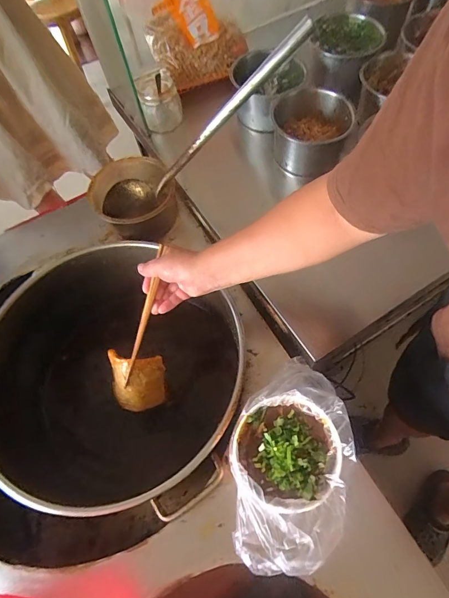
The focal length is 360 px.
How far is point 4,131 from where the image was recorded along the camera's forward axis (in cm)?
92.8

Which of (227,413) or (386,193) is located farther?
(227,413)

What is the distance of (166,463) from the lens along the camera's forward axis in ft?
2.14

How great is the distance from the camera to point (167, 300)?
0.57 meters

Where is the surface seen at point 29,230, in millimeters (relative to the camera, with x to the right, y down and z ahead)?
(-388, -137, 741)

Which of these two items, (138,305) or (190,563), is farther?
(138,305)

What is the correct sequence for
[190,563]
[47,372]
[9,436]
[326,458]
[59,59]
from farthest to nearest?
1. [59,59]
2. [47,372]
3. [9,436]
4. [190,563]
5. [326,458]

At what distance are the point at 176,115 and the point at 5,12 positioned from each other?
1.424 feet

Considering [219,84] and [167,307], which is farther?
[219,84]

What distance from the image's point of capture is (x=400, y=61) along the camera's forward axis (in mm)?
716

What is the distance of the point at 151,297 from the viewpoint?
56.6 cm

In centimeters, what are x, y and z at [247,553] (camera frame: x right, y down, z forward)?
(2.5, 27.3, 39.1)

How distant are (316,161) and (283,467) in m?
0.52

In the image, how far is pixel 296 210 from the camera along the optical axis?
0.44m

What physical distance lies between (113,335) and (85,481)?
27.9 cm

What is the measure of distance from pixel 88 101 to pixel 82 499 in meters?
0.97

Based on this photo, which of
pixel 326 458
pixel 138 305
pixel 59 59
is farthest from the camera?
pixel 59 59

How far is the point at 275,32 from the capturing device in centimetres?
95.6

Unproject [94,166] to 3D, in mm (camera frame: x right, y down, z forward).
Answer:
(-371, -380, 1054)

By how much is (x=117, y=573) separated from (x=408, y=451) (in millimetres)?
1009

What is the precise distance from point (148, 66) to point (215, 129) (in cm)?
139.7

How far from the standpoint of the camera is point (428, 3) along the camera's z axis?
782mm

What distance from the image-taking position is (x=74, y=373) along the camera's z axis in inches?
27.76
